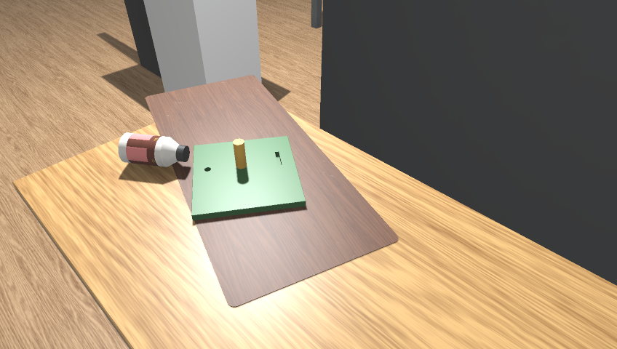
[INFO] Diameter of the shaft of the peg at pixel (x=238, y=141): 0.019 m
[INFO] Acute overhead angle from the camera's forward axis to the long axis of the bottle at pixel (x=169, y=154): 81 deg
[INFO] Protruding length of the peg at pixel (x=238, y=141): 0.052 m
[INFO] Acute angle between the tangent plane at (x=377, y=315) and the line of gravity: 90 deg
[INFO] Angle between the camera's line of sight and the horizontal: 39 deg
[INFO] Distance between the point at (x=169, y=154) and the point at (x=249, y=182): 0.153 m
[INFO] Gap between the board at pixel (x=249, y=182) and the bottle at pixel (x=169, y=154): 0.008 m
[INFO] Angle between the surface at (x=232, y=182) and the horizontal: 0 deg
